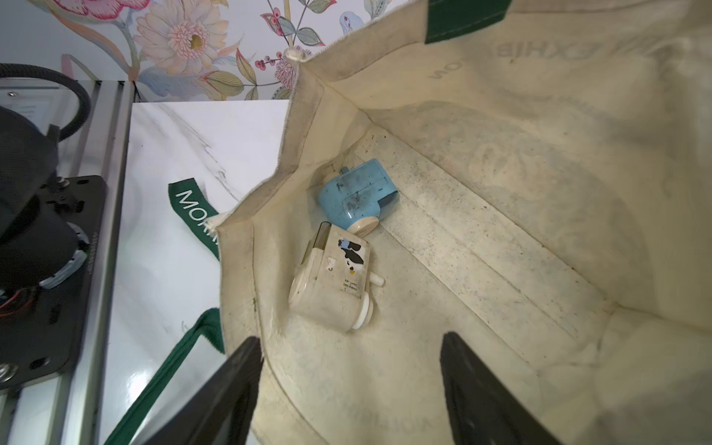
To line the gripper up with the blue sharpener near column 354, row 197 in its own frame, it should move 0.5 cm to the right and 2.5 cm down.
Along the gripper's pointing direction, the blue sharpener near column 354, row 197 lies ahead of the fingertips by 20.2 cm.
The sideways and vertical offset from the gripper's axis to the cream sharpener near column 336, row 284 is 1.2 cm to the left and 7.0 cm down.
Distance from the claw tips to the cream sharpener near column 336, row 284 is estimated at 13.6 cm.
